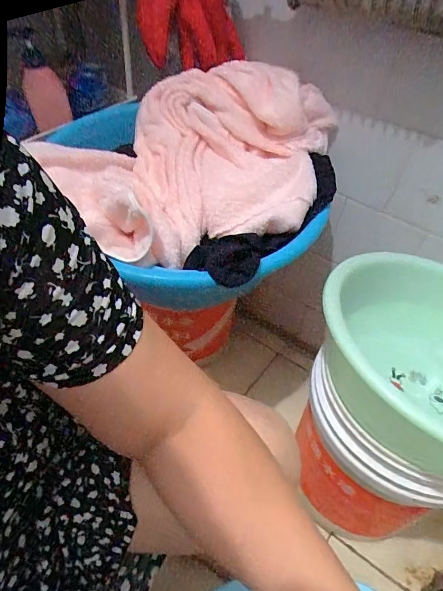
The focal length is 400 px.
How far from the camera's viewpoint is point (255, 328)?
1067 millimetres

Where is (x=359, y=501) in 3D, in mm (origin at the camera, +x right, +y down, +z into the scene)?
(220, 328, 638)

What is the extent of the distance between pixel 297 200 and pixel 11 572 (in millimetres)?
524

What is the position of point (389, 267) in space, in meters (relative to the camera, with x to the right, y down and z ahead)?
(0.270, -0.045, 0.641)

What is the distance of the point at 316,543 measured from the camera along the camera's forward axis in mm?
282

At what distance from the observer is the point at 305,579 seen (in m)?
0.272

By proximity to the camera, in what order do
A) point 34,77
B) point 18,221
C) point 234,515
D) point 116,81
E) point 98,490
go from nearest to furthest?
point 18,221
point 234,515
point 98,490
point 34,77
point 116,81

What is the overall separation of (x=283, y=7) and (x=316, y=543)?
74.7 centimetres

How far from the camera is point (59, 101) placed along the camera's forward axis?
0.734m

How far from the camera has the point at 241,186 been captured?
0.626 m

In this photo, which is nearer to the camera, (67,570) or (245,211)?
(67,570)

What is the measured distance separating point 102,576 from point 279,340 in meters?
0.721

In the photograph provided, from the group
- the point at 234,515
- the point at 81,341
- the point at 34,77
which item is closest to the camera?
the point at 81,341

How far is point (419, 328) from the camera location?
66.3 centimetres

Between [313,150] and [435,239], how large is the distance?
26.8cm

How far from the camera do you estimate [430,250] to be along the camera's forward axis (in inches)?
28.07

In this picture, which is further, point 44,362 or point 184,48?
point 184,48

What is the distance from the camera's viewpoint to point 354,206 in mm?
764

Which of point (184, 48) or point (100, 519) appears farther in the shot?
point (184, 48)

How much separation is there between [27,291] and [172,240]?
0.344m

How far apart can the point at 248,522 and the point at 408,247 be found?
606 millimetres

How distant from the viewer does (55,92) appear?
2.380 feet

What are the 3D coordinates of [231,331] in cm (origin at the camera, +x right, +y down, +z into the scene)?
(2.8, 9.7, 109.1)
